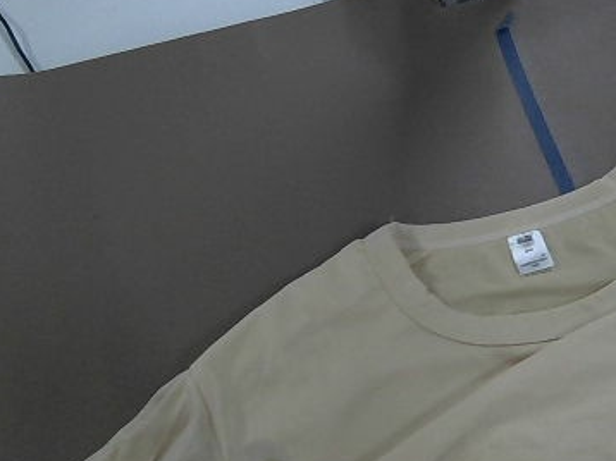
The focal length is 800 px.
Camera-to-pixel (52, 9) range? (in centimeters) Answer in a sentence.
Pixel (52, 9) sits about 70.2 cm away.
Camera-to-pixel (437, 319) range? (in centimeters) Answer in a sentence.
Pixel (437, 319) sits about 45.0 cm away.
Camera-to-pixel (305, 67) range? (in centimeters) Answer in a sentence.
Pixel (305, 67) sits about 52.7 cm away.
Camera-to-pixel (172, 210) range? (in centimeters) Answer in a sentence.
Pixel (172, 210) sits about 49.4 cm away.
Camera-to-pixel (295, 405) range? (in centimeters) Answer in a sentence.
Pixel (295, 405) sits about 43.9 cm away.
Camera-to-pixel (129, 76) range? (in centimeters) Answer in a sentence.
Pixel (129, 76) sits about 53.6 cm away.
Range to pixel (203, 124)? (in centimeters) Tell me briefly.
51.6 cm.
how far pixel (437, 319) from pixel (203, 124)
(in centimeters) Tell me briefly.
approx 19.4 cm
